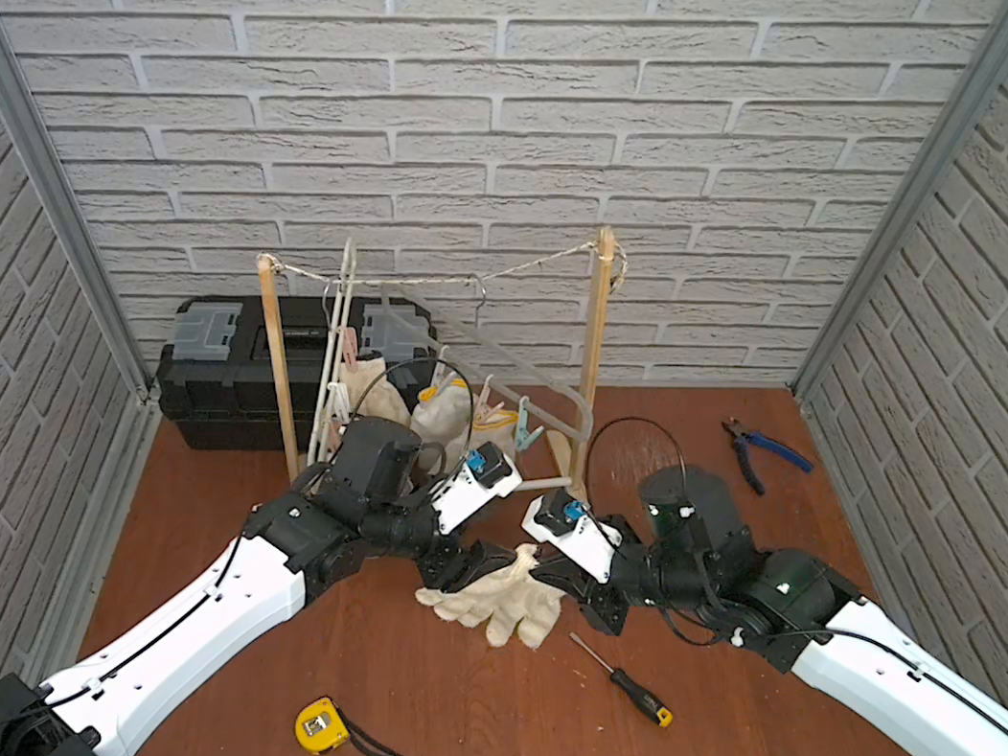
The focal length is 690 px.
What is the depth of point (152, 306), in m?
1.151
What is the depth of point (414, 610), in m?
0.955
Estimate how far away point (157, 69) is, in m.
0.862
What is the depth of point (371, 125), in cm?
91.8
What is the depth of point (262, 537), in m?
0.541
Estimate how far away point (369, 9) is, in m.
0.807
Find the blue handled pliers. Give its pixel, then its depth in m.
(744, 439), 1.147 m
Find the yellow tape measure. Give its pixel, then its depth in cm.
(321, 724), 83.2 cm
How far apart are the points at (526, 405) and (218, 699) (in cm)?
53.7
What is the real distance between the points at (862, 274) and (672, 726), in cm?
73.8
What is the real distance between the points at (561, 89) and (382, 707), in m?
0.814
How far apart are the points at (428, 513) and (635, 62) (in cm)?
62.8
